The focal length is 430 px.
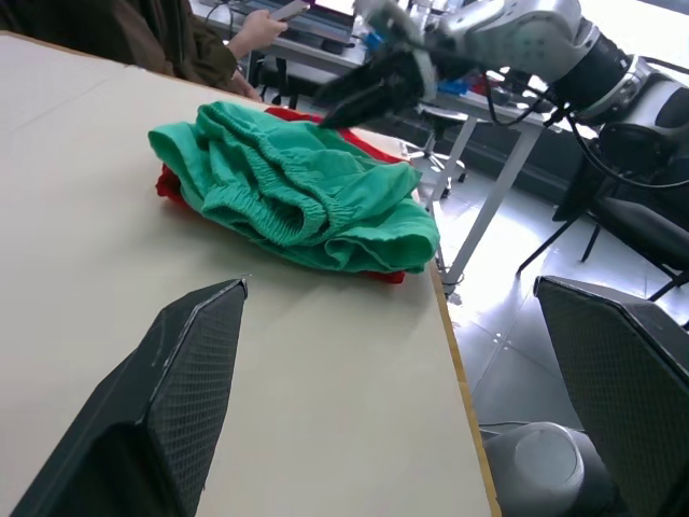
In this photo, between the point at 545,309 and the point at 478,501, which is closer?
the point at 545,309

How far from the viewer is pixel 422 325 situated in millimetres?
296

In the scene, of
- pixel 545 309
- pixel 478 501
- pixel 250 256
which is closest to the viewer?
pixel 545 309

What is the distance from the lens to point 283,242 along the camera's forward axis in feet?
0.960

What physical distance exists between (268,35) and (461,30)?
701 millimetres

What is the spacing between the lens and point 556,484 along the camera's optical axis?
14.52 inches

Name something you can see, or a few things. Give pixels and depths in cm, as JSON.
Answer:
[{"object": "shorts", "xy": [303, 183], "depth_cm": 30.7}]

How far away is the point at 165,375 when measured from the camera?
0.200 ft

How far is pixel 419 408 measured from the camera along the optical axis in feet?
0.783

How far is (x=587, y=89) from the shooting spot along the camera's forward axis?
0.358 meters

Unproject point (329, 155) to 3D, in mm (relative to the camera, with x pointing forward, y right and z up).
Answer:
(339, -12, 82)

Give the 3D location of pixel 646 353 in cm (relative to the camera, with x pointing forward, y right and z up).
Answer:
(6.4, 4.6, -1.5)

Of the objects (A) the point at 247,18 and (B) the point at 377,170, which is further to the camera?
(A) the point at 247,18

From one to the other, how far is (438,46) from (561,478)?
39.0 centimetres

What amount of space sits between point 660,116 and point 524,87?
114mm

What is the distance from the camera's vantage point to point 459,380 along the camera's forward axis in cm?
26.5

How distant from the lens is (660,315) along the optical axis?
7.0cm

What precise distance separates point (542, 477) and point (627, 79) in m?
0.353
